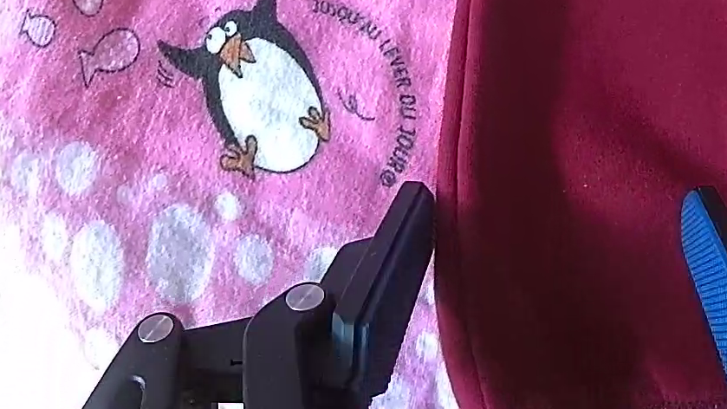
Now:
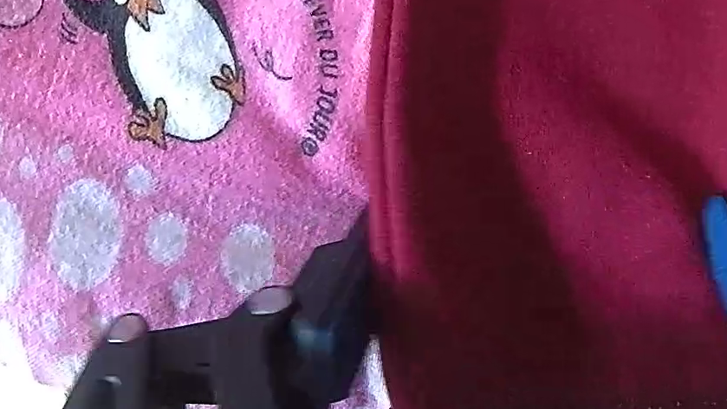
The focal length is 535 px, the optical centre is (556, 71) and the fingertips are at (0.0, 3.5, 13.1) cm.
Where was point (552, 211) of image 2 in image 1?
[604, 237]
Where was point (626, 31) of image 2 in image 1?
[672, 78]
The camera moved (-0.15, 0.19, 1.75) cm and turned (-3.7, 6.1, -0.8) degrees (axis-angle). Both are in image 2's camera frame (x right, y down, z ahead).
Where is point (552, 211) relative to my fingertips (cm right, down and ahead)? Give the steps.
Same point in image 1: (604, 237)
Lens distortion: too large to triangulate
Depth by eye ≈ 11.9 cm
Right of the camera = (x - centre x) × depth / focal length = (552 - 556) × 11.9 / 535 = -0.1 cm
Down from the camera = (y - centre y) × depth / focal length = (211 - 71) × 11.9 / 535 = 3.1 cm
From the fingertips = (right, down, depth) - fingertips = (-0.1, 3.1, 11.9) - (0.0, 3.5, 13.1) = (-0.1, -0.4, -1.2) cm
Between the fingers? yes
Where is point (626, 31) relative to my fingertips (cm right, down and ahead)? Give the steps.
Same point in image 1: (672, 78)
Lens distortion: too large to triangulate
Depth by eye ≈ 13.7 cm
Right of the camera = (x - centre x) × depth / focal length = (626 - 556) × 13.7 / 535 = 1.8 cm
Down from the camera = (y - centre y) × depth / focal length = (31 - 71) × 13.7 / 535 = -1.0 cm
From the fingertips = (right, down, depth) - fingertips = (1.8, -1.0, 13.7) - (0.0, 3.5, 13.1) = (1.8, -4.5, 0.6) cm
Between the fingers? no
